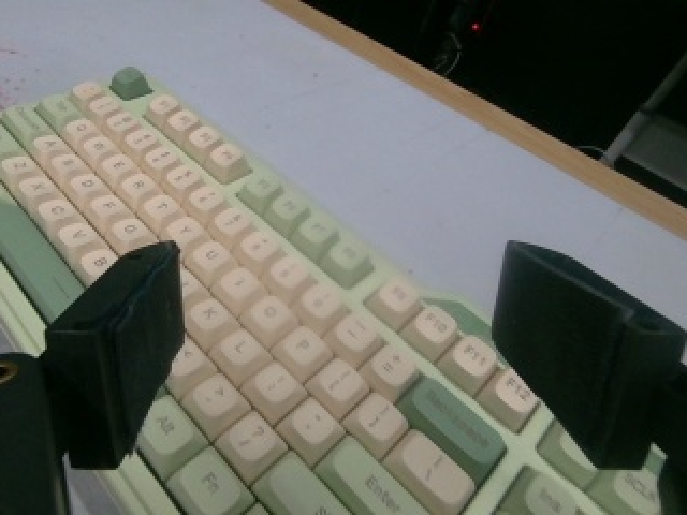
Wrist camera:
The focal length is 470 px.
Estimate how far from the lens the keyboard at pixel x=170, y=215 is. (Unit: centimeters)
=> approx. 20.6 centimeters
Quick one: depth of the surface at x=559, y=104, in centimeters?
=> approx. 157.0 centimeters
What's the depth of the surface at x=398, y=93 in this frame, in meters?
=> approx. 0.424 meters
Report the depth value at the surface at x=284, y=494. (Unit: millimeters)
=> approx. 140 millimeters
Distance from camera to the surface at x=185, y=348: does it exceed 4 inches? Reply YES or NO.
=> YES
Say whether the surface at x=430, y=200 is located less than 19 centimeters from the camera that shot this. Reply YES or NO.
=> NO
